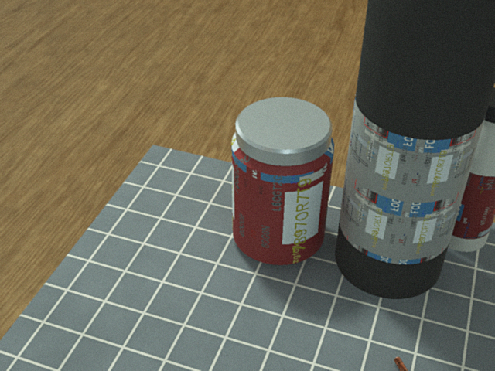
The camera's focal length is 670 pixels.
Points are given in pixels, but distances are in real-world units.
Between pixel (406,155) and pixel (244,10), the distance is 6.8 ft.
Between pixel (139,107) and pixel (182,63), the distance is 0.9 ft.
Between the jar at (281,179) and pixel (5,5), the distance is 7.3 ft.
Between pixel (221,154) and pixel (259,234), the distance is 4.0 ft.
